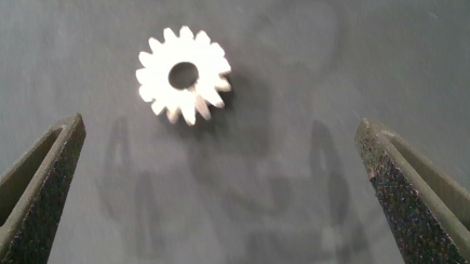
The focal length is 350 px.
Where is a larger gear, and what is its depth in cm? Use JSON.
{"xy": [192, 50], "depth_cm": 16.2}
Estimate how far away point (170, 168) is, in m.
0.194
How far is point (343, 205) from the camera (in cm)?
19.2
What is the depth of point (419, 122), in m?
0.185
